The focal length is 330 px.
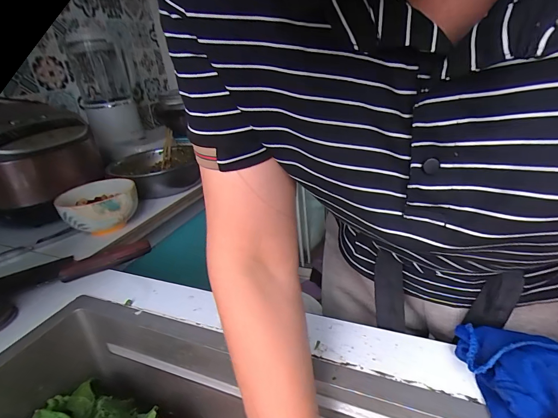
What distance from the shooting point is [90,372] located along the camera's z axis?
1.480 ft

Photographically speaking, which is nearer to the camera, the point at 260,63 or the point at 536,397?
the point at 260,63

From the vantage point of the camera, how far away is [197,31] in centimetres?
19.7

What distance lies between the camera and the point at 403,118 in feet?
0.624

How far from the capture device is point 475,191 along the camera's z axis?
0.182 m

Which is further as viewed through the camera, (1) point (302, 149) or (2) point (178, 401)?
(2) point (178, 401)

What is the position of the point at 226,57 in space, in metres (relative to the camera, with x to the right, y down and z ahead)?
(-0.032, -0.092, 0.200)

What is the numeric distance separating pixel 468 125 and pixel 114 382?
1.763ft

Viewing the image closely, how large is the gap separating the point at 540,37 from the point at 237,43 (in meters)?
0.147

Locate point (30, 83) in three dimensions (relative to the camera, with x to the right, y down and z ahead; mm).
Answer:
(-712, -360, 952)

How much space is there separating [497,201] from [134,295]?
17.47 inches

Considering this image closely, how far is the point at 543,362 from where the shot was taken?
248 millimetres

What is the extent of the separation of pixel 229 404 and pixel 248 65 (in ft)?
1.267

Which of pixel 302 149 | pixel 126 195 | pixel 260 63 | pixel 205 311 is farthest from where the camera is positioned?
pixel 126 195

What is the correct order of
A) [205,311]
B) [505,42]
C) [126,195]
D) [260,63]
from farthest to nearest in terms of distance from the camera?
[126,195], [205,311], [260,63], [505,42]

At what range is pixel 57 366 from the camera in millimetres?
418

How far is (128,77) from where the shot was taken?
104.9 centimetres

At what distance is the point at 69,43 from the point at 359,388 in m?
1.123

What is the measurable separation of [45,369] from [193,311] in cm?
19.0

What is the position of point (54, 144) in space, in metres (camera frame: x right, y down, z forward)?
(-0.444, -0.128, 0.658)

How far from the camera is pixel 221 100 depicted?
221mm

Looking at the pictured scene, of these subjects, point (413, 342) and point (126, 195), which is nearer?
point (413, 342)

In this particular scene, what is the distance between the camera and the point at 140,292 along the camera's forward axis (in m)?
0.465
